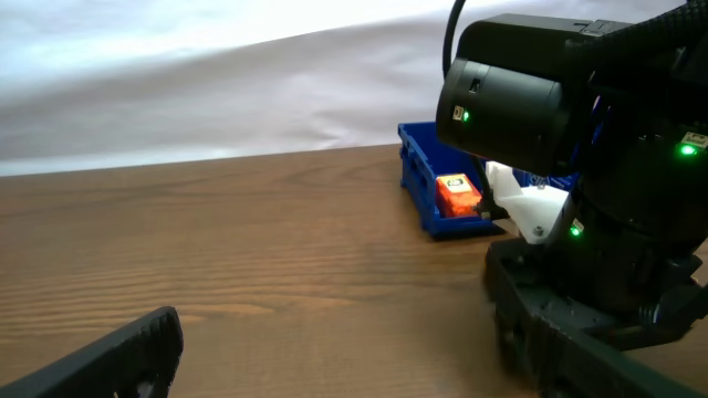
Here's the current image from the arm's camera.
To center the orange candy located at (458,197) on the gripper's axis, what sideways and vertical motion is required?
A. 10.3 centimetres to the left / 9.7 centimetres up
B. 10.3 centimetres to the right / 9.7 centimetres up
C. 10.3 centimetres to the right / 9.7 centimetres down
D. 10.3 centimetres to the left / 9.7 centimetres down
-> C. 10.3 centimetres to the right / 9.7 centimetres down
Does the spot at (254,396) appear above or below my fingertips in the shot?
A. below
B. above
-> A. below
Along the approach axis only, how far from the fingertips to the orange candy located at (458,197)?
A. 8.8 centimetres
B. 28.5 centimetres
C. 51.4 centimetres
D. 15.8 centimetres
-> B. 28.5 centimetres
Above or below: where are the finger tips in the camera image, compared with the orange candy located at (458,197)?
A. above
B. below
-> B. below
